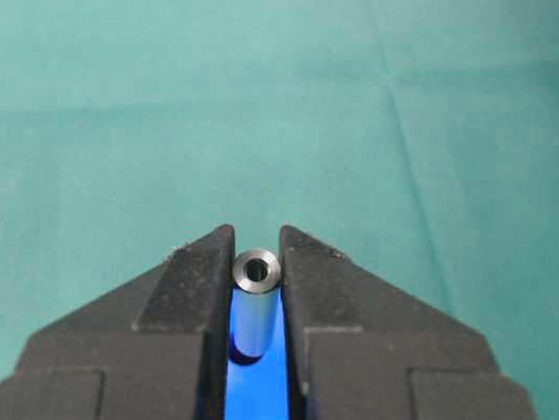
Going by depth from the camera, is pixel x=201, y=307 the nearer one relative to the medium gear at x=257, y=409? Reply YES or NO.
YES
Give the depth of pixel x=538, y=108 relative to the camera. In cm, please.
about 34.0 cm
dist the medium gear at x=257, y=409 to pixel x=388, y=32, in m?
about 0.224 m
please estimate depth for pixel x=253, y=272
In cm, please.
about 14.6 cm
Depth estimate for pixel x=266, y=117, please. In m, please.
about 0.330 m
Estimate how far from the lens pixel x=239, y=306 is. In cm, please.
about 14.5 cm
